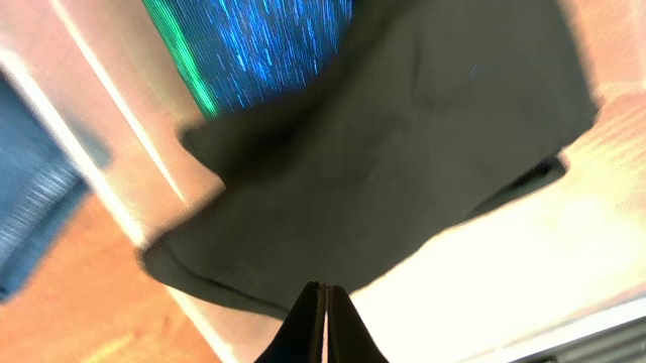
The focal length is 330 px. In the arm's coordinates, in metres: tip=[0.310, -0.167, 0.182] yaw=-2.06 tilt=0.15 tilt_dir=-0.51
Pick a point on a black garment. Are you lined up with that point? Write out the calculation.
Black garment: pixel (359, 164)
Going straight down, the gripper lands at: (322, 182)
Error right in the picture ~ 0.023 m
Error up in the picture ~ 0.011 m
Picture right, in the arm's axes = (cos(yaw), sin(yaw)) = (cos(-2.06), sin(-2.06)) = (-0.470, -0.883)
Picture up, in the arm's axes = (-sin(yaw), cos(yaw)) = (0.883, -0.470)
Move = error right * picture right + error up * picture up = 0.023 * (-0.470, -0.883) + 0.011 * (0.883, -0.470) = (-0.001, -0.025) m
Goal = tip + move = (0.310, -0.167) + (-0.001, -0.025) = (0.309, -0.192) m
Length of the move = sqrt((-0.001)**2 + (-0.025)**2) = 0.025 m
Lined up (within 0.02 m)? 0.025 >= 0.02, so no
